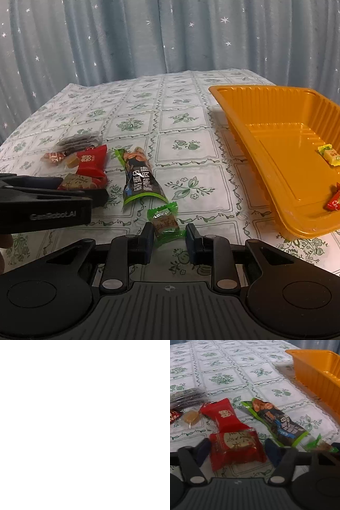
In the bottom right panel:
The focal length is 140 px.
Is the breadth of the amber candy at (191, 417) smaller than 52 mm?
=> Yes.
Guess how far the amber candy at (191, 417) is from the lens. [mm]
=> It's about 202 mm away.
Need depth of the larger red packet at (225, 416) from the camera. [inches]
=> It's about 7.1 in away.
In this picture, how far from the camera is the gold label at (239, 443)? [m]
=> About 0.144 m from the camera.
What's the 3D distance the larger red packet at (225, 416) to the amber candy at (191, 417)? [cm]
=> About 5.8 cm, straight-line.
